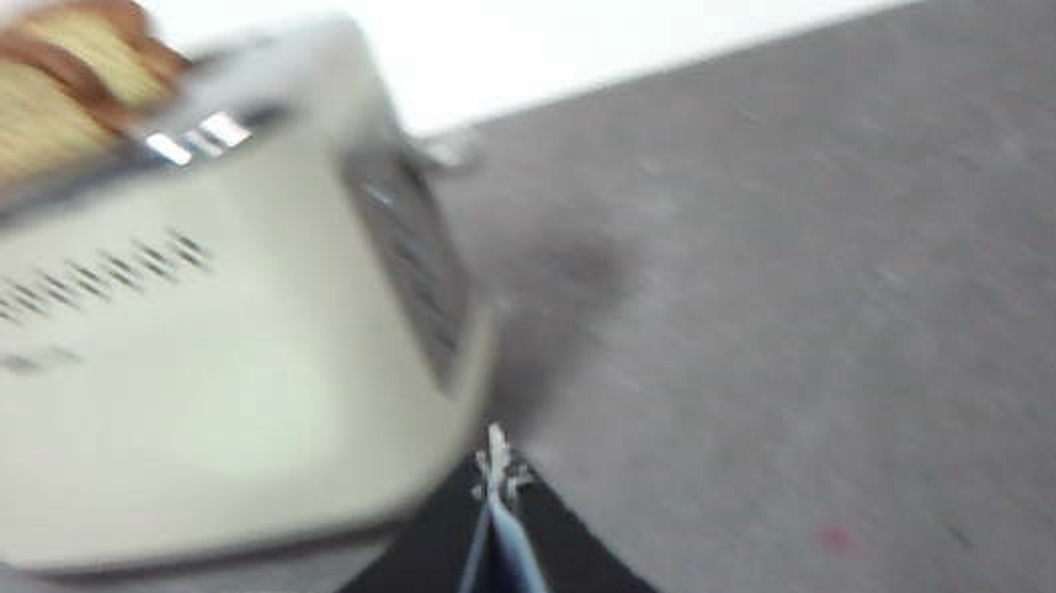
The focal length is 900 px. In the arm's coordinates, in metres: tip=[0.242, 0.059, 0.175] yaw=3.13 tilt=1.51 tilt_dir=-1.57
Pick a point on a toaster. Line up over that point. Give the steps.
Toaster: pixel (206, 344)
Spot straight below the gripper: below the picture
Offset right in the picture ≈ -0.118 m
Offset up in the picture ≈ 0.178 m
Picture right, in the arm's axes = (cos(yaw), sin(yaw)) = (cos(3.13), sin(3.13)) = (-1.000, 0.012)
Picture up, in the arm's axes = (-sin(yaw), cos(yaw)) = (-0.012, -1.000)
Move = offset right × picture right + offset up × picture up = -0.118 × (-1.000, 0.012) + 0.178 × (-0.012, -1.000) = (0.116, -0.179) m
New position = tip + move = (0.242, 0.059) + (0.116, -0.179) = (0.358, -0.120) m
Distance to move = √(0.116² + (-0.179)²) = 0.213 m
Lined up before the move (within 0.02 m)? 0.213 ≥ 0.02, so no
